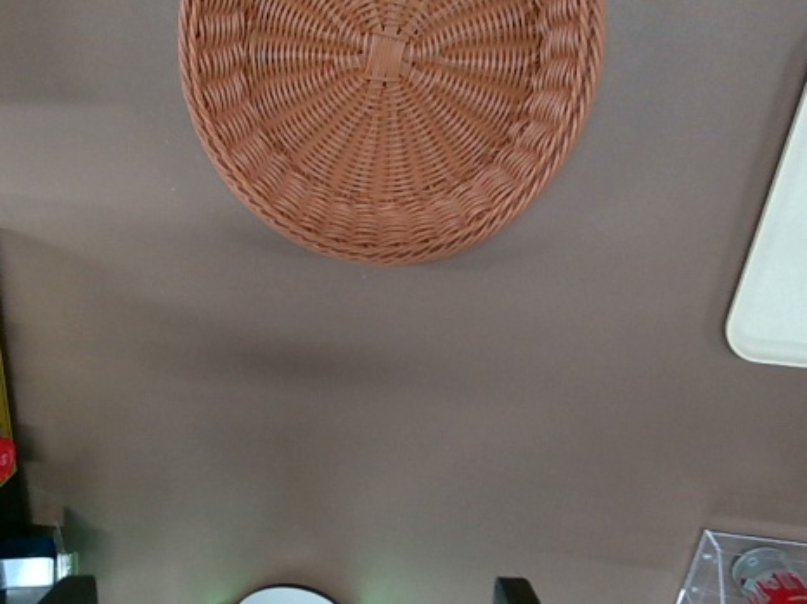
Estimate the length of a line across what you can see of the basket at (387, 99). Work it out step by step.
Real size ≈ 28.5 cm
Edge pixels: (189, 106), (589, 106)
Size in pixels = 589 - 189 = 400 px
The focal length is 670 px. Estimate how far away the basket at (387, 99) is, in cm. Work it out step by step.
Depth = focal length × real size / size in pixels = 670 × 28.5 / 400 = 47.7 cm
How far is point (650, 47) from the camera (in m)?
0.489
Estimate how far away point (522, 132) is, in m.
0.504
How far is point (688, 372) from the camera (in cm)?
58.8
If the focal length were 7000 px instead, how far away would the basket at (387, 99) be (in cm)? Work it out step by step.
Depth = focal length × real size / size in pixels = 7000 × 28.5 / 400 = 498.8 cm
